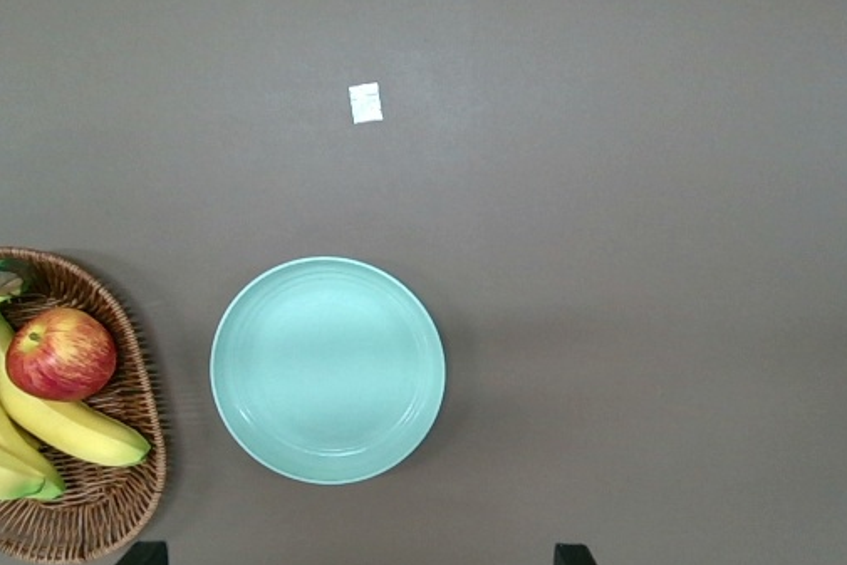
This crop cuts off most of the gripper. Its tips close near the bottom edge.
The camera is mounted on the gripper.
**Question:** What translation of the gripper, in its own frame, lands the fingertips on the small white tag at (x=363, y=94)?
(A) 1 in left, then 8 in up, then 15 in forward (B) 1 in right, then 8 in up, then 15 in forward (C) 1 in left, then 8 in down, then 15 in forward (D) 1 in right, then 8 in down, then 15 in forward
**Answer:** A

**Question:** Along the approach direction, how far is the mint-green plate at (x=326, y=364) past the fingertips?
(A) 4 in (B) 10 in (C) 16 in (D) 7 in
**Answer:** C

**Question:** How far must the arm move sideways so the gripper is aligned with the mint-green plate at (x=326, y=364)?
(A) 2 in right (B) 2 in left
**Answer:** B

